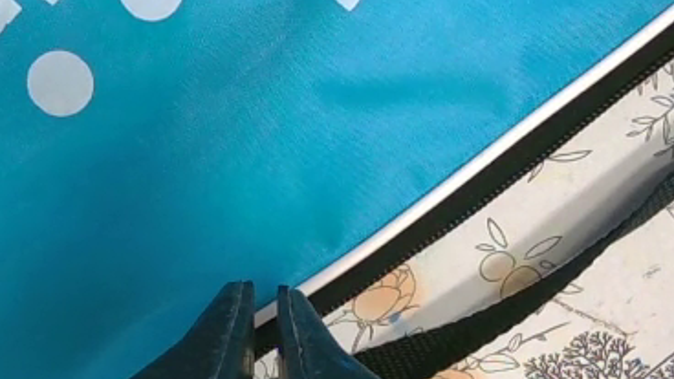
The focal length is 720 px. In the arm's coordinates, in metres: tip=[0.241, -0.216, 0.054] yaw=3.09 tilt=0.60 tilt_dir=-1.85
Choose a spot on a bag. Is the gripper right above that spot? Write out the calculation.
Bag: pixel (96, 52)
Where the gripper would land: (254, 271)
Error right in the image ≈ -0.033 m
Error up in the image ≈ 0.050 m
Image right, in the arm's axes = (cos(yaw), sin(yaw)) = (cos(3.09), sin(3.09)) = (-0.999, 0.052)
Image up, in the arm's axes = (-sin(yaw), cos(yaw)) = (-0.052, -0.999)
Move = error right · image right + error up · image up = -0.033 · (-0.999, 0.052) + 0.050 · (-0.052, -0.999) = (0.030, -0.052) m
New position = tip + move = (0.241, -0.216) + (0.030, -0.052) = (0.271, -0.268) m
Length of the move = √(0.030² + (-0.052)²) = 0.060 m
Lined up (within 0.02 m)? 0.060 ≥ 0.02, so no
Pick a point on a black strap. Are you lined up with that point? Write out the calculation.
Black strap: pixel (405, 363)
Where the gripper would land: (254, 271)
Error right in the image ≈ 0.045 m
Error up in the image ≈ -0.037 m
Image right, in the arm's axes = (cos(yaw), sin(yaw)) = (cos(3.09), sin(3.09)) = (-0.999, 0.052)
Image up, in the arm's axes = (-sin(yaw), cos(yaw)) = (-0.052, -0.999)
Move = error right · image right + error up · image up = 0.045 · (-0.999, 0.052) + (-0.037) · (-0.052, -0.999) = (-0.043, 0.039) m
New position = tip + move = (0.241, -0.216) + (-0.043, 0.039) = (0.198, -0.177) m
Length of the move = √((-0.043)² + 0.039²) = 0.058 m
Lined up (within 0.02 m)? 0.058 ≥ 0.02, so no
